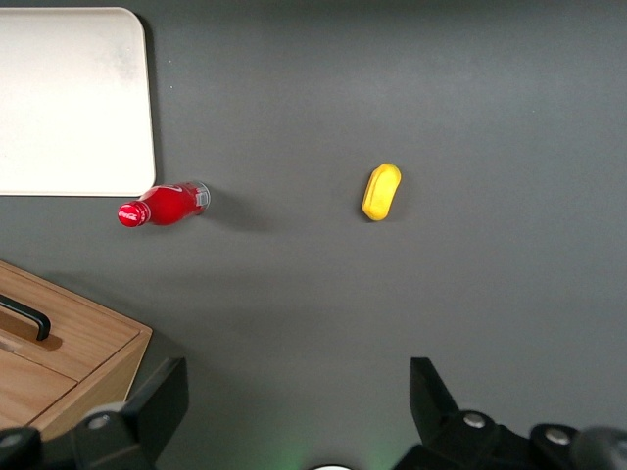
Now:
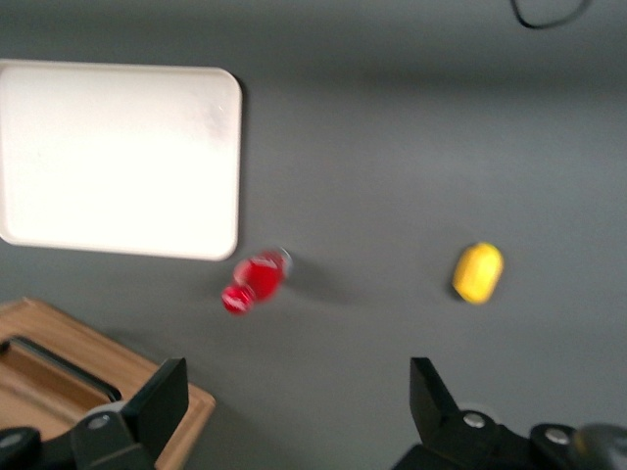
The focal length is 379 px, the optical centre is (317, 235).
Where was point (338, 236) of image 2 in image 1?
[250, 166]
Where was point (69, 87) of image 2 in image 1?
out of view
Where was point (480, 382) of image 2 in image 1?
[394, 296]
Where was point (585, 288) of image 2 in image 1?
[484, 201]
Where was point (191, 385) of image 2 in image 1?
[129, 318]
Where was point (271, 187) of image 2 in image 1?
[183, 123]
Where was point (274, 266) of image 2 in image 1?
[181, 191]
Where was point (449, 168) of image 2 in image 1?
[349, 94]
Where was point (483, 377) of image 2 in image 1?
[397, 292]
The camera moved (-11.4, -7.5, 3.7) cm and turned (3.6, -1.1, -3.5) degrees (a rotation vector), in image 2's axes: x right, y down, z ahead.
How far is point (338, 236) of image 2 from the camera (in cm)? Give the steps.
Match in image 1: (250, 166)
Lens distortion: small
Without the rotation = (250, 166) rotated by (-3.6, 1.1, 3.5) degrees = (262, 187)
Disparity in x = 262 − 338 = -76 px
Pixels from centre = 262 − 317 = -55 px
Depth = (focal length × move right − pixels from centre × move ahead) ÷ disparity = (379 × (-11.4) − (-55) × 3.7) ÷ (-76) = (-4320.6 − (-203.5)) ÷ (-76) = -4117.1 ÷ (-76) = 54.2 cm
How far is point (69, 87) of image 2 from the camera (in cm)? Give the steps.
Match in image 1: out of view, so can't triangulate
Estimated depth ≈ 54.0 cm
